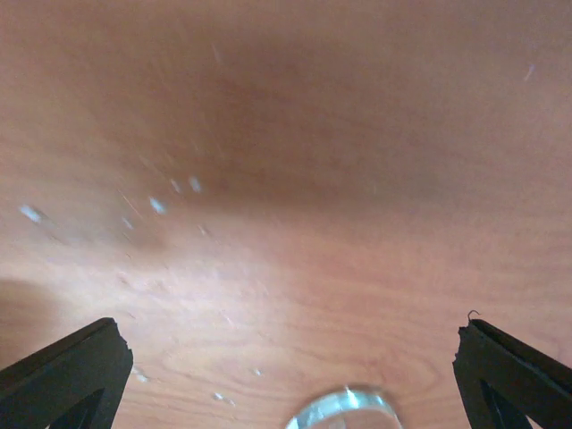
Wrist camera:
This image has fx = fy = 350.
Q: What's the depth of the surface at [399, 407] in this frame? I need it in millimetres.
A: approx. 171 millimeters
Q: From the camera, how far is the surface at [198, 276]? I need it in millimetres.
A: approx. 135 millimeters
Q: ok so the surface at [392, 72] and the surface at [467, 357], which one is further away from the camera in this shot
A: the surface at [392, 72]
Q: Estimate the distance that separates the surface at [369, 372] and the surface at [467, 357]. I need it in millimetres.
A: approx. 84 millimeters
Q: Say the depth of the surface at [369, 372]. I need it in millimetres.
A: approx. 162 millimeters
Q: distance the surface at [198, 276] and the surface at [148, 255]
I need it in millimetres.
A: approx. 20 millimeters
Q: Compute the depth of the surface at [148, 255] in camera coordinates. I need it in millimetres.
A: approx. 129 millimeters
